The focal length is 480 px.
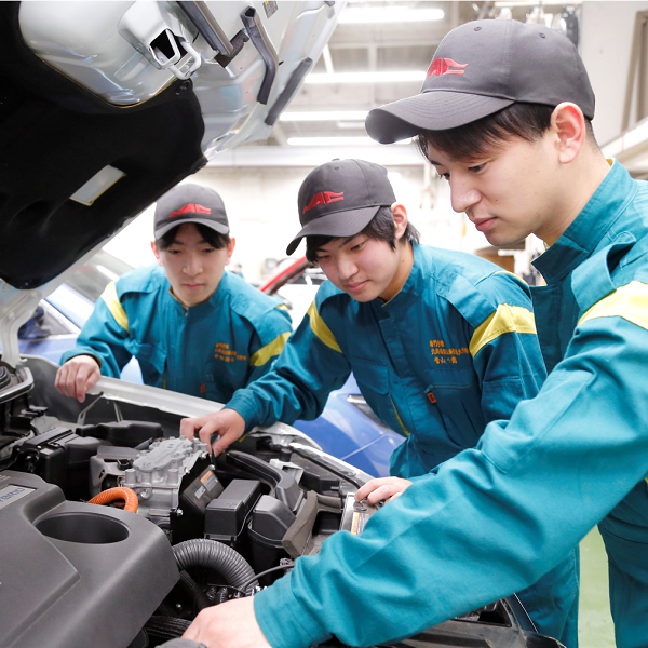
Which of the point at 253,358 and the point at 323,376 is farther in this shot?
the point at 253,358

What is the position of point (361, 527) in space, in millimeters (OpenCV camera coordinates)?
(69, 377, 897)

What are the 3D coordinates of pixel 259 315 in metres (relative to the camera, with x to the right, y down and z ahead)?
(-0.26, -0.03, 1.98)

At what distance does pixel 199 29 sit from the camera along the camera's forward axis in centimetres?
71

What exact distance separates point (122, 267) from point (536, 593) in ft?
9.09

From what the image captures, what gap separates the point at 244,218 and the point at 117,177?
10935mm

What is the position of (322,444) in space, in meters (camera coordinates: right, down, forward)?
(-0.01, 0.53, 2.12)

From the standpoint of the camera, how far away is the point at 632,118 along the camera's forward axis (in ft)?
11.3

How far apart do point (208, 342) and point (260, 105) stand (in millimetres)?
1077

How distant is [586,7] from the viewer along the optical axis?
318 cm

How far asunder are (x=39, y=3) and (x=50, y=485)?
75 centimetres

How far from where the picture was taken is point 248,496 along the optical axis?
1085 millimetres

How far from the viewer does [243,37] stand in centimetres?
82

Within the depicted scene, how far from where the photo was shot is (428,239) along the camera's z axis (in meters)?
10.9

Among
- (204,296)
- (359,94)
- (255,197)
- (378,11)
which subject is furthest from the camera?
(255,197)

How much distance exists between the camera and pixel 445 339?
1403mm

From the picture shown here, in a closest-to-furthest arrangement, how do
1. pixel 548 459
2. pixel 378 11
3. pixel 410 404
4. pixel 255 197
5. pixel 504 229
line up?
pixel 548 459, pixel 504 229, pixel 410 404, pixel 378 11, pixel 255 197

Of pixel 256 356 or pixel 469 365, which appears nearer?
pixel 469 365

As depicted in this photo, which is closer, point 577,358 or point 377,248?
point 577,358

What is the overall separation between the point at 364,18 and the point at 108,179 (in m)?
5.08

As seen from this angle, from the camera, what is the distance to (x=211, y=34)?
735mm

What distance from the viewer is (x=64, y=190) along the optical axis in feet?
3.46

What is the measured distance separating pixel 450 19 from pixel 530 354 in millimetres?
6262
